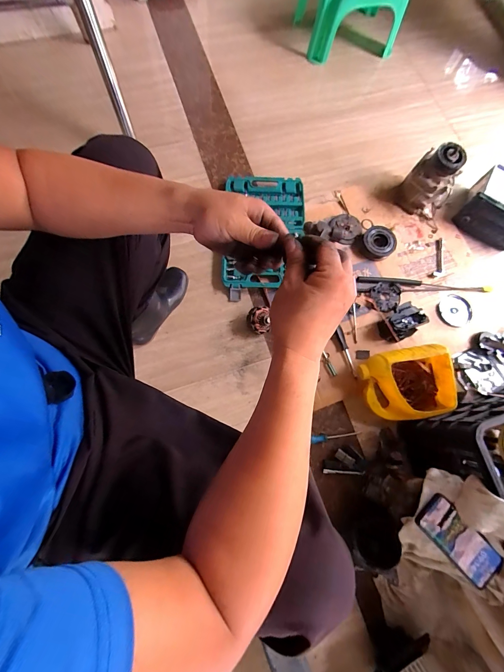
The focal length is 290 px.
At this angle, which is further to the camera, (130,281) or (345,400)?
(345,400)

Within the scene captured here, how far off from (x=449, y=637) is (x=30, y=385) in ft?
3.292

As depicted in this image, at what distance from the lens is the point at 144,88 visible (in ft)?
3.399

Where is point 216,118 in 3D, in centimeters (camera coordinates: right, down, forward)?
(-12.4, -76.8, 103.5)

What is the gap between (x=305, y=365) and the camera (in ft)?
0.884

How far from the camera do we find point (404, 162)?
108.4 cm

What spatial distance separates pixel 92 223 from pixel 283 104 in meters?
1.043

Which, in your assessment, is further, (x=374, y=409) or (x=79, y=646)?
(x=374, y=409)

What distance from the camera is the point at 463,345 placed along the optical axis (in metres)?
0.894

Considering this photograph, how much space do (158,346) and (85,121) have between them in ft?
2.783

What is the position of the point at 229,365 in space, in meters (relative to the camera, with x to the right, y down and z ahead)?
(-0.065, 0.085, 0.836)

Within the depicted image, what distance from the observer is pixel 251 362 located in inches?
32.96

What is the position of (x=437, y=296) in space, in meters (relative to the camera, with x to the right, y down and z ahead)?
(0.587, -0.126, 0.928)

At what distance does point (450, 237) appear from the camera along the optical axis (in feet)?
3.279

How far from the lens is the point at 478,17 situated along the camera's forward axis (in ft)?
4.524

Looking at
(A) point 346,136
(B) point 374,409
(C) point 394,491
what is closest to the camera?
(C) point 394,491

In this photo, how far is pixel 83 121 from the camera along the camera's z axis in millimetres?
1014

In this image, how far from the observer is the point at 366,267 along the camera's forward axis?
0.932 m

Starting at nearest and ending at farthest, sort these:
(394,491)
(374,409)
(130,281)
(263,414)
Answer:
(263,414)
(130,281)
(394,491)
(374,409)

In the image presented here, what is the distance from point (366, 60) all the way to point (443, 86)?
0.345 metres

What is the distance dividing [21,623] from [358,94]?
5.216 ft

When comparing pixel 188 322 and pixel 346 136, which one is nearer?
pixel 188 322

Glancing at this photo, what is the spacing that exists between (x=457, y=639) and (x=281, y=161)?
1403mm
